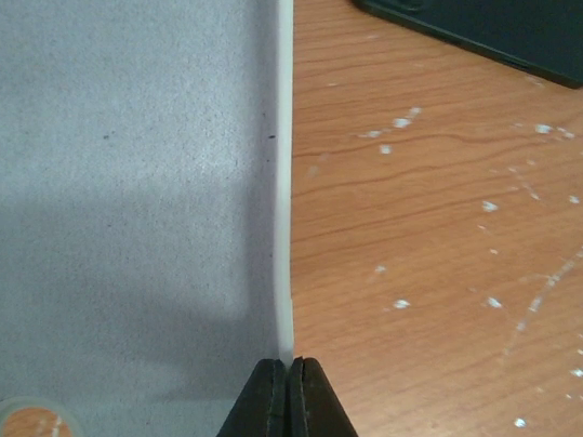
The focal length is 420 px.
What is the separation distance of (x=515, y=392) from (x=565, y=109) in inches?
5.87

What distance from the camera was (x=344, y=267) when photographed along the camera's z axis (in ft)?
0.608

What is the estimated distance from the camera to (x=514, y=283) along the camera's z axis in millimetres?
205

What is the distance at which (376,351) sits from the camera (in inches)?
7.19

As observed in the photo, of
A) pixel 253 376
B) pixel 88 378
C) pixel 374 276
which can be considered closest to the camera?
pixel 253 376

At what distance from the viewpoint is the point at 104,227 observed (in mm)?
152

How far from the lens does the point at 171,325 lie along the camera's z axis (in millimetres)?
157

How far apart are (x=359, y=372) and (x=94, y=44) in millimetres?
168

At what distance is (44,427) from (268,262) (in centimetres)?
10.2

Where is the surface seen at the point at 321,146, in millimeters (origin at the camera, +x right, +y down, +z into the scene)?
(13, -32, 192)

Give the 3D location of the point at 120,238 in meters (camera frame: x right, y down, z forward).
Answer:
(-0.063, 0.007, 0.153)

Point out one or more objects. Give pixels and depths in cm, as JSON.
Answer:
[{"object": "black phone", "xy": [479, 13], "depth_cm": 21.8}, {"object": "table", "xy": [425, 294], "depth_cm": 19.3}, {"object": "grey phone case", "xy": [111, 208], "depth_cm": 15.3}]

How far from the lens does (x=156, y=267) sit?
15.6 centimetres

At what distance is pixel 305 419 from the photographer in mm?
65

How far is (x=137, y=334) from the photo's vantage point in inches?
6.04

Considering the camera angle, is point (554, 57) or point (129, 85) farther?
point (554, 57)

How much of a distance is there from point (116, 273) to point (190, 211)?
0.035 metres
